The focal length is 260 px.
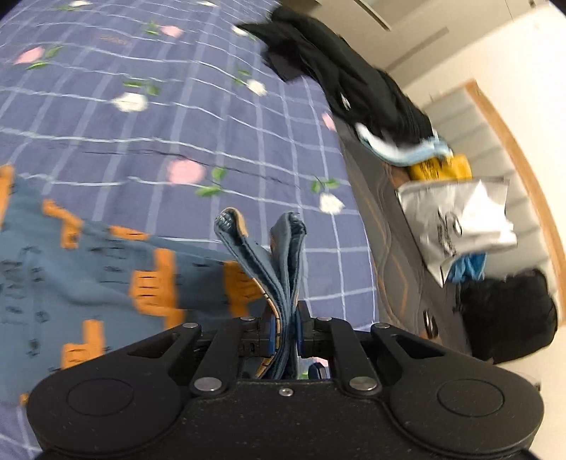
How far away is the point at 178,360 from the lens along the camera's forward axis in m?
0.073

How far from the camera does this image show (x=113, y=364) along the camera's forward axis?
0.198ft

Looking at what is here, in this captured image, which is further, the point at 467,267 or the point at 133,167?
the point at 467,267

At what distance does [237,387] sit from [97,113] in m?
0.358

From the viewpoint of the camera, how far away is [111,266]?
0.662ft

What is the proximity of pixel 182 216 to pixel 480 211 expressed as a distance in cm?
74.5

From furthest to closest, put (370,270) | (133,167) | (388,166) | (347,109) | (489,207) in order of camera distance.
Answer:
(388,166) → (347,109) → (489,207) → (370,270) → (133,167)

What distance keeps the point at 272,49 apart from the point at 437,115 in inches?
50.55

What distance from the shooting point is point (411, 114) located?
801mm

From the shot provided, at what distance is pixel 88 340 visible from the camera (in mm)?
169

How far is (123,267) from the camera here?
0.208 metres

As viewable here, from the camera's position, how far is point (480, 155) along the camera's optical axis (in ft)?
3.640

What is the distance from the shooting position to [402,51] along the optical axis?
1.404 m

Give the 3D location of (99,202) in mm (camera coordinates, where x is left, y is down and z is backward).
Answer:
(194, -44, -223)

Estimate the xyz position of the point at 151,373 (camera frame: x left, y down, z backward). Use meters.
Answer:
(0.038, 0.036, -0.061)

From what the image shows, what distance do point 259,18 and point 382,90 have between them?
47.8 centimetres

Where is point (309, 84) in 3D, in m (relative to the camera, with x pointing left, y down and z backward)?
(-0.057, -0.398, -0.570)

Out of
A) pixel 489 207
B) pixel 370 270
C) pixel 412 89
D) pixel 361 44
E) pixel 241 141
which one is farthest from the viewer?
pixel 412 89

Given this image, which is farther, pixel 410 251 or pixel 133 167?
pixel 410 251

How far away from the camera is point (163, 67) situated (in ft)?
1.087

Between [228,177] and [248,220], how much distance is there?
0.213 ft

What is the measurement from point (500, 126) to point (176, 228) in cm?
168.9
